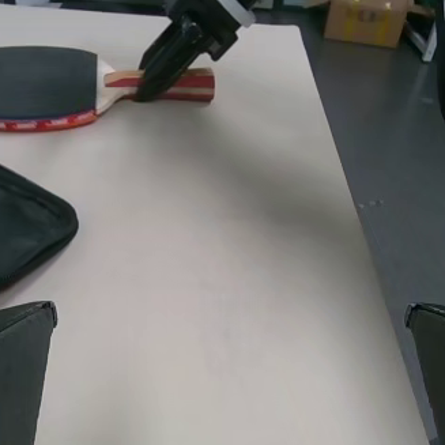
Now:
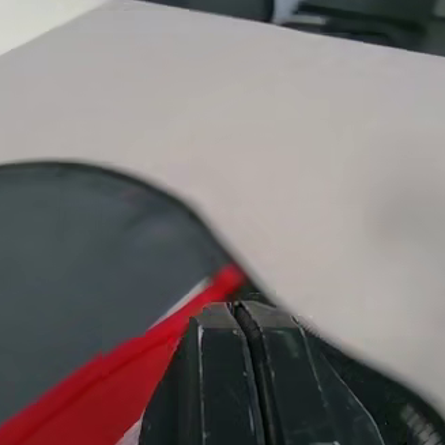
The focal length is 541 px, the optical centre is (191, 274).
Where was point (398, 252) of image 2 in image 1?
[84, 133]
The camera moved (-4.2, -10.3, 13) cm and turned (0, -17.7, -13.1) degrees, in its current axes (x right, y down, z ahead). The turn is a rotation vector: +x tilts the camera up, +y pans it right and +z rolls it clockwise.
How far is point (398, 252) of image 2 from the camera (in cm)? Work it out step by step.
In image 1: (84, 133)
Lens distortion: small
Corrected for the turn = (84, 133) rotated by (0, 17.7, 13.1) degrees = (286, 132)
Disparity in y = 132 − 252 = -120 px
Pixels from centre = 132 − 274 = -142 px
Depth = (focal length × move down − pixels from centre × move ahead) / disparity = (541 × (-10.3) − (-142) × 13) / (-120) = (-5572.3 − (-1846)) / (-120) = -3726.3 / (-120) = 31.1 cm
